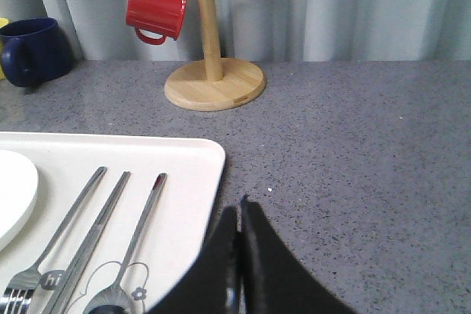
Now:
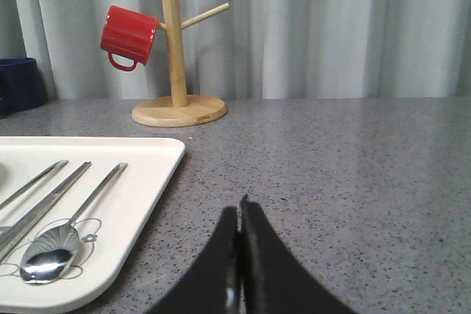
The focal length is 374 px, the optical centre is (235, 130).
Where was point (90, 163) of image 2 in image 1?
[129, 173]
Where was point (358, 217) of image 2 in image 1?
[417, 275]
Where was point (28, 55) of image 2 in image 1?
[48, 15]
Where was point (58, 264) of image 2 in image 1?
out of view
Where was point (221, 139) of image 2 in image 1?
[262, 133]
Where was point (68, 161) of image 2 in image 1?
[106, 169]
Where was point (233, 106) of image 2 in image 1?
[271, 75]
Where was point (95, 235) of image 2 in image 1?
[144, 289]
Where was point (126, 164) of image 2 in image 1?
[166, 176]
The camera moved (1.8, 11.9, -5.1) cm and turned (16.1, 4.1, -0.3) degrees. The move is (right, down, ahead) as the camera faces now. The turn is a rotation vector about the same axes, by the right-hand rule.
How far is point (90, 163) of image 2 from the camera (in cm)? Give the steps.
Match in image 1: (129, 173)
Lens distortion: small
Corrected for the turn = (129, 173) rotated by (-16.1, -4.1, 0.3) degrees = (89, 288)
Disparity in y = 288 - 163 = 125 px
Pixels from centre = 288 - 130 = 158 px
Depth = (focal length × move down - pixels from centre × move ahead) / disparity = (374 × 11.9 - 158 × (-5.1)) / 125 = (4450.6 - (-805.8)) / 125 = 5256.4 / 125 = 42.1 cm
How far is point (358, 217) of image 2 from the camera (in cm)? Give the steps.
Match in image 1: (417, 275)
Lens distortion: small
Corrected for the turn = (417, 275) rotated by (-16.1, -4.1, 0.3) degrees = (411, 408)
Disparity in y = 408 - 217 = 191 px
Pixels from centre = 408 - 130 = 278 px
Depth = (focal length × move down - pixels from centre × move ahead) / disparity = (374 × 11.9 - 278 × (-5.1)) / 191 = (4450.6 - (-1417.8)) / 191 = 5868.4 / 191 = 30.7 cm
